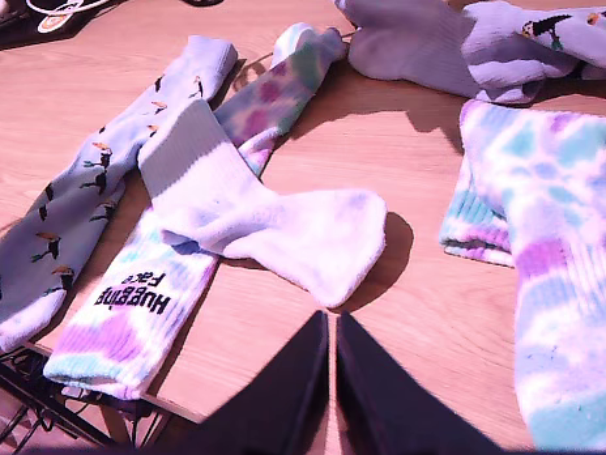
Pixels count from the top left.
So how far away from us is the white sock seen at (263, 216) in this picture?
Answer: The depth is 330 mm.
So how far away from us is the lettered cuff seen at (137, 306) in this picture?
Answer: The depth is 335 mm.
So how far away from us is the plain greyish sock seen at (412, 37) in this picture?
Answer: The depth is 417 mm.
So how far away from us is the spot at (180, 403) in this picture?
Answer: The depth is 303 mm.
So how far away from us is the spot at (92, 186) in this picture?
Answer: The depth is 426 mm.
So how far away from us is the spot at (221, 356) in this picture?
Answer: The depth is 314 mm.
